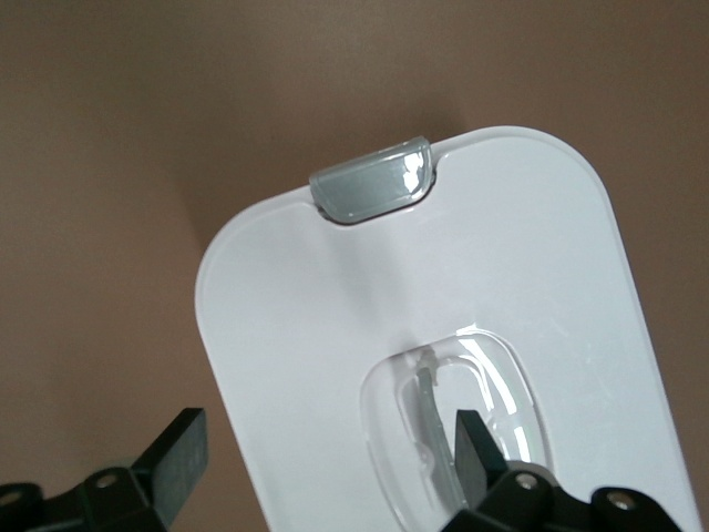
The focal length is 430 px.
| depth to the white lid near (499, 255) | 0.229 metres |
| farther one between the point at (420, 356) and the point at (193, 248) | the point at (193, 248) |
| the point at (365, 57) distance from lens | 0.369 metres |
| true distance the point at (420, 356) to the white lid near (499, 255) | 0.069 metres |
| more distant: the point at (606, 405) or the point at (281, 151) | the point at (281, 151) |
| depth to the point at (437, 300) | 0.232 metres |
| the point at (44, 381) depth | 0.399 metres |
